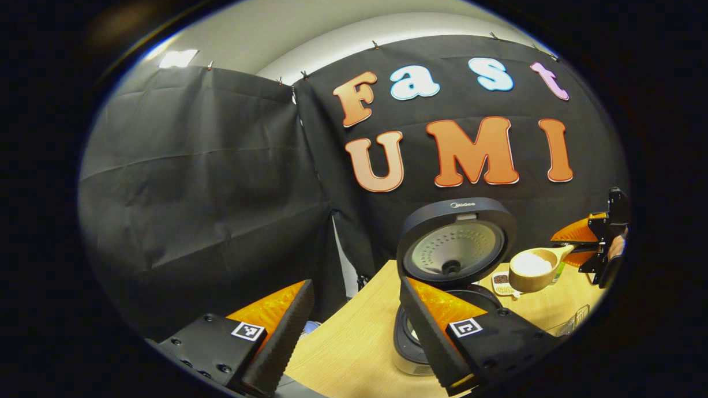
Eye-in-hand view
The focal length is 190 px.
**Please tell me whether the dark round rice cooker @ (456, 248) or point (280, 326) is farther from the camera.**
That would be the dark round rice cooker @ (456, 248).

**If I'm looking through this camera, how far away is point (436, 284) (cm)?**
Estimated at 35.8 cm.

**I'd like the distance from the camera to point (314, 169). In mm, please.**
Depth: 1153 mm.

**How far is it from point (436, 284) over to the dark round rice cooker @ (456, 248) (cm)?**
They're about 13.1 cm apart.

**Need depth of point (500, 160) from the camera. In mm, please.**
Close to 551 mm.

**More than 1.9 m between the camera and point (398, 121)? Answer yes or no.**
no

